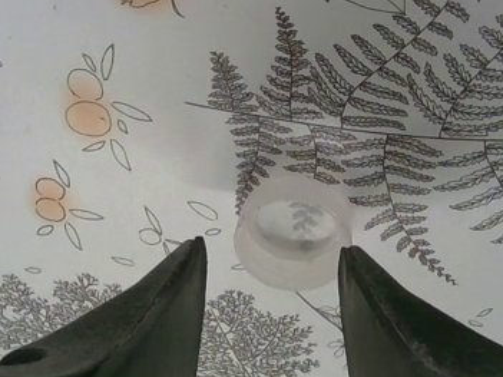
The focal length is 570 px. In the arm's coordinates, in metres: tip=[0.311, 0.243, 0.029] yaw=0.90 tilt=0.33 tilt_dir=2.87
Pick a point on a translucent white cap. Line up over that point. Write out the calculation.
Translucent white cap: pixel (293, 237)
Going straight down, the gripper lands at: (280, 215)
Gap right in the image ≈ 0.004 m
Gap up in the image ≈ -0.008 m
Image right, in the arm's axes = (cos(yaw), sin(yaw)) = (cos(0.90), sin(0.90)) = (0.622, 0.783)
Image up, in the arm's axes = (-sin(yaw), cos(yaw)) = (-0.783, 0.622)
Move = gap right × image right + gap up × image up = 0.004 × (0.622, 0.783) + (-0.008) × (-0.783, 0.622) = (0.009, -0.002) m
Target = tip + move = (0.311, 0.243) + (0.009, -0.002) = (0.320, 0.241) m
Distance to move = √(0.009² + (-0.002)²) = 0.009 m
Lined up before moving (within 0.02 m)? 0.009 < 0.02, so yes
